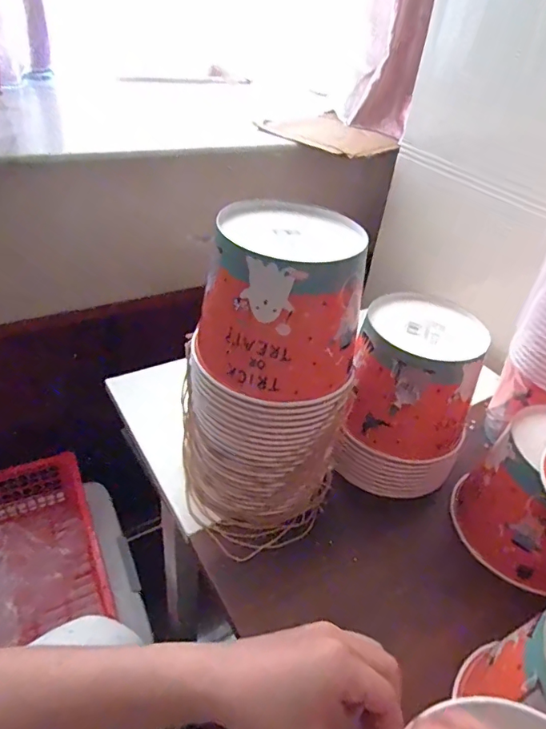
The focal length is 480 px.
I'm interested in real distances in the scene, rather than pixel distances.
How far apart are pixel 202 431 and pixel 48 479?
58.5 cm

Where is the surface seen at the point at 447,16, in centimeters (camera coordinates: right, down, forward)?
(29.6, -59.1, 81.6)

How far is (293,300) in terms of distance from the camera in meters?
0.386

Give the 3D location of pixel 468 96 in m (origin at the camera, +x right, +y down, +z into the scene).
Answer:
(0.347, -0.475, 0.852)

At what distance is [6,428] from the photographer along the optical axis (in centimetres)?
86.7

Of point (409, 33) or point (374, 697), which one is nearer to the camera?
point (374, 697)

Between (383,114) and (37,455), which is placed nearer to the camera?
(37,455)

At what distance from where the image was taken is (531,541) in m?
0.486

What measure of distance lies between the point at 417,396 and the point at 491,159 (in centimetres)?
59.5

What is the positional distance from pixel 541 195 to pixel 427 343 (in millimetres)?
502

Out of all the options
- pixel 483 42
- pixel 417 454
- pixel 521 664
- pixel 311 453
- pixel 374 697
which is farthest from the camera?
pixel 483 42

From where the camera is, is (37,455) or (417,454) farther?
(37,455)

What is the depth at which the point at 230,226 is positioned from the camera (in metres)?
0.424

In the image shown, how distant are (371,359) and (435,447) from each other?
0.125 m

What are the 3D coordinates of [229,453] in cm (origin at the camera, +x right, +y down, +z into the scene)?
(-4.6, 9.4, 50.4)

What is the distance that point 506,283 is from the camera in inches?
35.48

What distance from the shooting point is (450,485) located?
62.3 centimetres

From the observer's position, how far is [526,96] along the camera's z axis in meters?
0.790

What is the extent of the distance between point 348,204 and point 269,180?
0.673 feet

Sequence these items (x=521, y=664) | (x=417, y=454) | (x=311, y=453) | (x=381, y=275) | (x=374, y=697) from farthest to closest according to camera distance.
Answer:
(x=381, y=275), (x=417, y=454), (x=311, y=453), (x=521, y=664), (x=374, y=697)

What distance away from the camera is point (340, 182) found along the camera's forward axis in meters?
1.070

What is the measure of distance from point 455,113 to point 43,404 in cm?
92.1

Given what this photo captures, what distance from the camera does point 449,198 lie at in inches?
36.84
